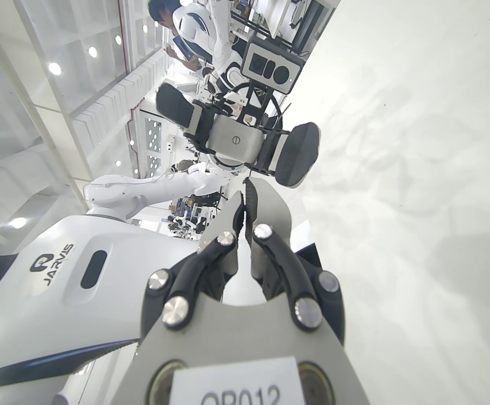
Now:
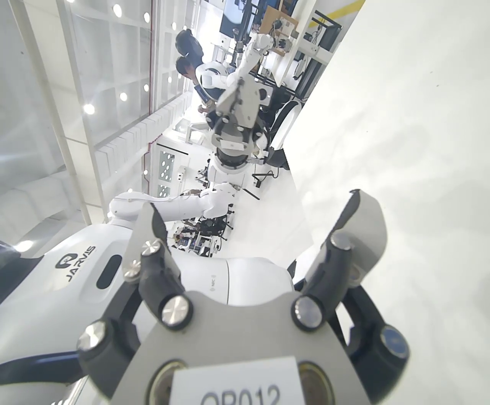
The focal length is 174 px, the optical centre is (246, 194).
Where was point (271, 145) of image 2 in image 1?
[265, 111]
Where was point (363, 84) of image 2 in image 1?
[383, 39]
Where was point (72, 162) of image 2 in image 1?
[49, 133]
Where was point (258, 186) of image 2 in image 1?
hidden
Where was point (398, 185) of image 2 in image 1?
[418, 181]
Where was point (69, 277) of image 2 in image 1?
[48, 280]
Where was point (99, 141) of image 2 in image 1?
[74, 108]
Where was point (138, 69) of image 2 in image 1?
[105, 15]
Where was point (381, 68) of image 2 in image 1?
[409, 15]
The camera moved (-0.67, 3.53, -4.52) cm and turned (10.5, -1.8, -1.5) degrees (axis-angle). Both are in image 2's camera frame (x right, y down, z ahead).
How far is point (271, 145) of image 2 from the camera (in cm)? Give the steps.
Same point in image 1: (265, 111)
Lens distortion: small
With the camera's turn undone = (265, 111) rotated by (-10.5, 1.8, 1.5) degrees = (271, 148)
Shift in y = 148 − 145 = 3 px, too small to triangulate
Depth ≈ 190.1 cm
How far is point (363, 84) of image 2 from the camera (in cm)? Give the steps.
Same point in image 1: (383, 39)
Lens distortion: small
With the camera's turn undone = (383, 39) rotated by (-10.5, 1.8, 1.5) degrees = (377, 89)
Shift in x = 377 − 363 = 14 px
Pixels from centre = 377 − 246 = 131 px
Depth = (focal length × move right − pixels from centre × move ahead) / shift = (174 × (-0.67) − 131 × (-4.52)) / 14 = (-116.58 − (-592.12)) / 14 = 475.54 / 14 = 34.0 cm
